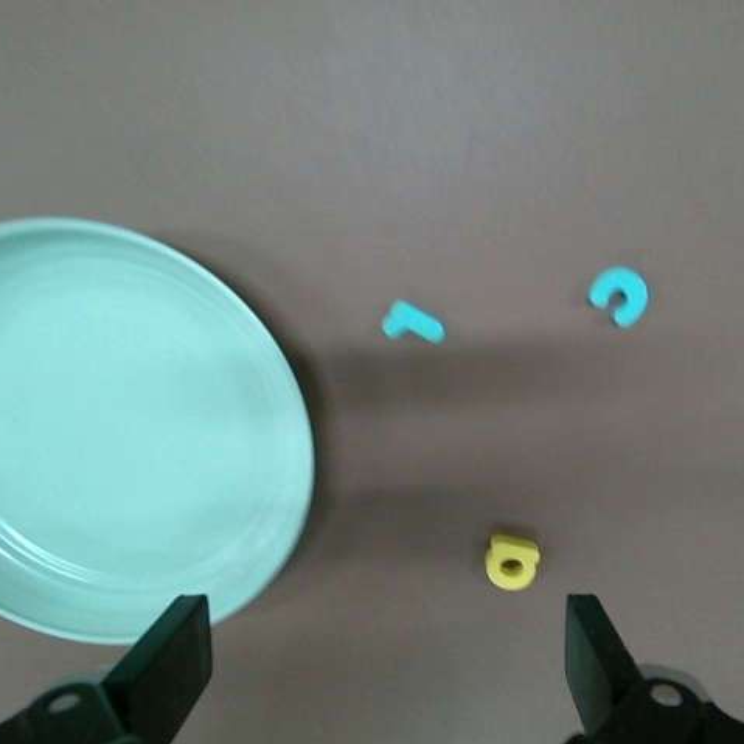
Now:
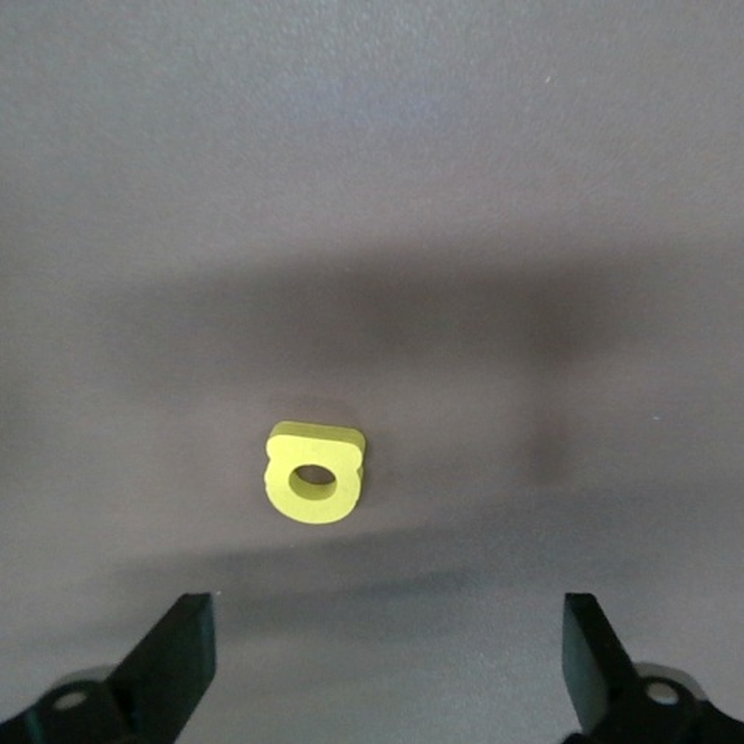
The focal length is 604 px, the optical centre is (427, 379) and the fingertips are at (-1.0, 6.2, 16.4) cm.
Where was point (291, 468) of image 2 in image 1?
[499, 561]
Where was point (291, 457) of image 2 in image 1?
[499, 555]
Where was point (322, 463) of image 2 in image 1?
[515, 557]
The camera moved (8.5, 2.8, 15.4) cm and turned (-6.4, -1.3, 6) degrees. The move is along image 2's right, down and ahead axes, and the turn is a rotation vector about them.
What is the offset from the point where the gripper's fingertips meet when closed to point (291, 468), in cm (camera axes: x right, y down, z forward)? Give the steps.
Same point in image 1: (499, 561)
Lens distortion: small
With the camera's turn undone = (499, 561) rotated by (6.4, 1.3, -6) degrees = (526, 481)
Shift in x = 526 - 291 = 235 px
Pixels from centre = 526 - 427 = 99 px
Depth = (focal length * move right - pixels from centre * move ahead) / shift = (604 * 8.5 - 99 * 15.4) / 235 = (5134 - 1524.6) / 235 = 3609.4 / 235 = 15.4 cm
Right of the camera = (x - centre x) * depth / focal length = (291 - 427) * 15.4 / 604 = -3.5 cm
Down from the camera = (y - centre y) * depth / focal length = (468 - 379) * 15.4 / 604 = 2.3 cm
From the fingertips = (right, down, depth) - fingertips = (-3.5, 2.3, 15.4) - (-1.0, 6.2, 16.4) = (-2.5, -3.9, -1.0) cm
If I closed now, would that point be between the fingertips? no
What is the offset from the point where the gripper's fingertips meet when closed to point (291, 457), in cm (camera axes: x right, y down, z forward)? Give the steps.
Same point in image 1: (499, 555)
Lens distortion: small
With the camera's turn undone = (499, 555) rotated by (6.4, 1.3, -6) degrees = (525, 475)
Shift in x = 525 - 291 = 234 px
Pixels from centre = 525 - 427 = 98 px
Depth = (focal length * move right - pixels from centre * move ahead) / shift = (604 * 8.5 - 98 * 15.4) / 234 = (5134 - 1509.2) / 234 = 3624.8 / 234 = 15.5 cm
Right of the camera = (x - centre x) * depth / focal length = (291 - 427) * 15.5 / 604 = -3.5 cm
Down from the camera = (y - centre y) * depth / focal length = (457 - 379) * 15.5 / 604 = 2.0 cm
From the fingertips = (right, down, depth) - fingertips = (-3.5, 2.0, 15.5) - (-1.0, 6.2, 16.4) = (-2.5, -4.2, -0.9) cm
If I closed now, would that point be between the fingertips? no
